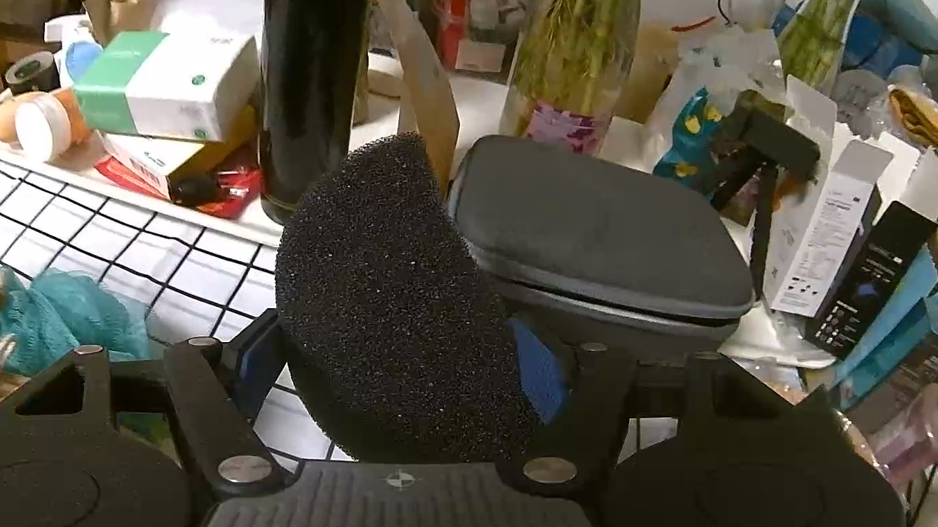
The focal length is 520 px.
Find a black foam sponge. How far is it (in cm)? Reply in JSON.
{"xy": [400, 342], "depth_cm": 12.4}
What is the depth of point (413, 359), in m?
0.121
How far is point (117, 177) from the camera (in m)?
0.393
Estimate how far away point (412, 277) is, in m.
0.137
